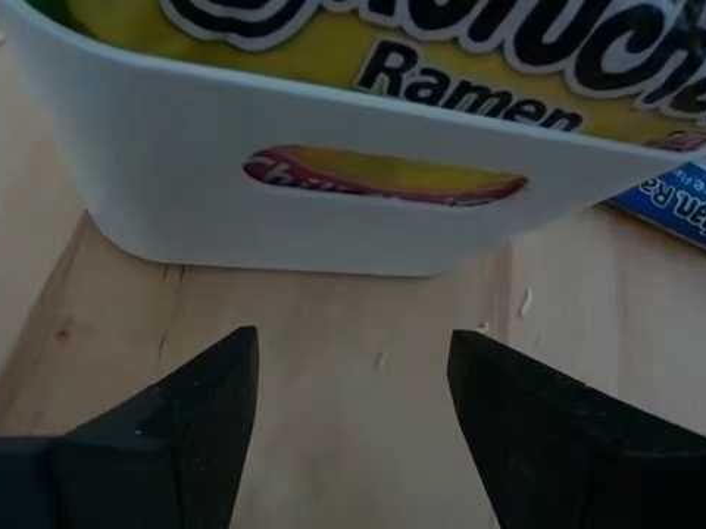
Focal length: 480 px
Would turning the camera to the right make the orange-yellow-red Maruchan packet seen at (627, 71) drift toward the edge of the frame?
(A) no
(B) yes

(A) no

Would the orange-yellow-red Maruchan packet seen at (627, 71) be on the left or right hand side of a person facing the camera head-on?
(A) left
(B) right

(A) left

